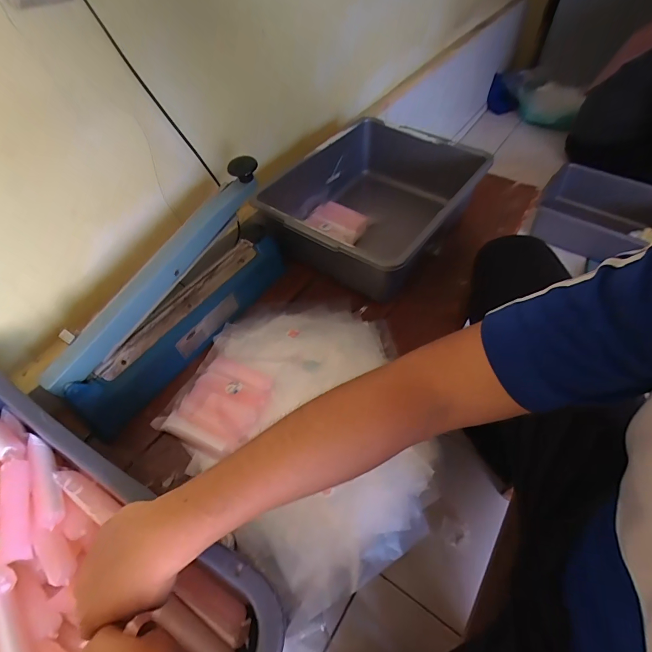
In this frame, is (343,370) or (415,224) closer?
(343,370)

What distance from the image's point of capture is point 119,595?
29.0cm

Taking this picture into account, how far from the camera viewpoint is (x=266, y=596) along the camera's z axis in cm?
29.4

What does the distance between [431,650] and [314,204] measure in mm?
855

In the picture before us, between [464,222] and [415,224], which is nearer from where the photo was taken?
[464,222]

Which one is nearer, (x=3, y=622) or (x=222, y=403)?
(x=3, y=622)

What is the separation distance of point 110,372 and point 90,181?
276 millimetres

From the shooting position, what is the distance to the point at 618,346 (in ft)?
0.77

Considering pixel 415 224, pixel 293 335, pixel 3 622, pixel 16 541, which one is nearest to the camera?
pixel 3 622

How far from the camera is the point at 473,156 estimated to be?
29.60 inches

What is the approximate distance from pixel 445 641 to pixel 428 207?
0.81m

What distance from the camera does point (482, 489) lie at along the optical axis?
2.424 ft

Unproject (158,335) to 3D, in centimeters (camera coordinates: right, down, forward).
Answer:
(-24.0, 1.4, 53.6)

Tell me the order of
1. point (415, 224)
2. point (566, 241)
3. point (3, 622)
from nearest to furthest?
point (3, 622) < point (415, 224) < point (566, 241)

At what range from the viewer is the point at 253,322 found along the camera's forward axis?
2.080 ft

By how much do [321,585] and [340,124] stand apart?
3.155 feet

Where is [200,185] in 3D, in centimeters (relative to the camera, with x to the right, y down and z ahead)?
(-22.5, -25.2, 67.0)

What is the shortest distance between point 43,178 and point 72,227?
0.07 meters

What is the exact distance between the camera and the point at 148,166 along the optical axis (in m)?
0.60

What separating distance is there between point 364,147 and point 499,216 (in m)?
0.34

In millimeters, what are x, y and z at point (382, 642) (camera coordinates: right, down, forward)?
(93, 522, 615)

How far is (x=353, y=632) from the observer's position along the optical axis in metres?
0.62

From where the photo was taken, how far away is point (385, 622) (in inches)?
24.75
